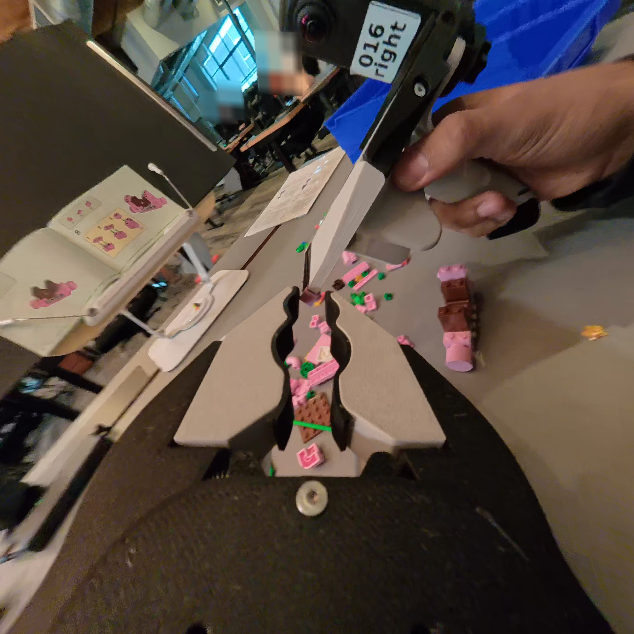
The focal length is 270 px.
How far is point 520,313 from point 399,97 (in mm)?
160

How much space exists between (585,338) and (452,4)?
0.671 feet

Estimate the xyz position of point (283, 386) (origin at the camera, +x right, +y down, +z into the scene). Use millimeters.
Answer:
(-10, 20, 78)

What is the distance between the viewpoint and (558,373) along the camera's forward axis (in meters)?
0.155

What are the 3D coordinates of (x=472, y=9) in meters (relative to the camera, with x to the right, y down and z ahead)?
(0.089, -0.177, 0.153)

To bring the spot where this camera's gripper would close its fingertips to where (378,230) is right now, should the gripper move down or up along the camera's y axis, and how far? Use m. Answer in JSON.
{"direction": "up", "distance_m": 0.031}

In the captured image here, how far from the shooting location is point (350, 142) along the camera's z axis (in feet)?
1.477

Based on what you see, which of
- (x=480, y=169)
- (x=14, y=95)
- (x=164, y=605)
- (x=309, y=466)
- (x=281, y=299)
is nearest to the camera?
(x=164, y=605)

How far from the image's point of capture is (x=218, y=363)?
86mm

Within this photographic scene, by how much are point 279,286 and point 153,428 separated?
0.351 m

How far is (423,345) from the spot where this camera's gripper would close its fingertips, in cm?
11.2

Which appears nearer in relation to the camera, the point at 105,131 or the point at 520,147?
the point at 520,147

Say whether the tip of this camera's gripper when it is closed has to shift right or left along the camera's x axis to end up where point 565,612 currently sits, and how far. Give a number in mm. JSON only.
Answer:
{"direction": "right", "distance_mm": 38}

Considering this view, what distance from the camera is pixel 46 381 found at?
2.536m

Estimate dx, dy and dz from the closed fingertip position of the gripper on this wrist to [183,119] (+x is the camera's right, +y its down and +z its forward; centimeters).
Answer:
(-21.8, -30.9, 28.2)

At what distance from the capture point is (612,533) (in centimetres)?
11.2

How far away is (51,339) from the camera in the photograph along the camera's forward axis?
1.049ft

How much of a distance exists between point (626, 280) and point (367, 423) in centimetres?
20.9

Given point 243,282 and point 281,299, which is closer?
point 281,299

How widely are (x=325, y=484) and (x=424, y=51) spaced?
0.168 metres

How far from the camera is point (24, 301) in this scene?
1.037 feet

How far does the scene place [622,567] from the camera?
0.349ft

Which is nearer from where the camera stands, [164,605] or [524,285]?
[164,605]

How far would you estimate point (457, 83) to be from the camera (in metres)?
0.171

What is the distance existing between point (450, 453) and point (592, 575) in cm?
12.0

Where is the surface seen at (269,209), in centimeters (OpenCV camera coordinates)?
(-12.4, -27.9, 69.3)

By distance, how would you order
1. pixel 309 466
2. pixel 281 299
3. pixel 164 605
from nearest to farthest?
pixel 164 605 < pixel 281 299 < pixel 309 466
